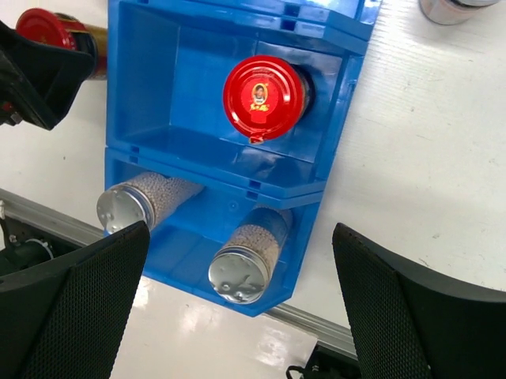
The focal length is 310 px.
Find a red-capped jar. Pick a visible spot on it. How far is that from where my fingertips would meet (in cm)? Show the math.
Where the fingertips would meet: at (239, 228), depth ≈ 14.9 cm
Red-capped jar: at (267, 92), depth ≈ 24.1 cm
Ahead = object depth - fingertip depth = 24.1 - 14.9 = 9.2 cm
Right of the fingertips ≈ 1.8 cm
Down from the fingertips ≈ -9.6 cm
Straight-line distance = √(ahead² + right² + down²) = √(9.2² + 1.8² + (-9.6)²) = 13.4 cm
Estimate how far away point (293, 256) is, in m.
0.377
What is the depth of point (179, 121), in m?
0.419
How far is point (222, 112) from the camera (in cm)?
39.9
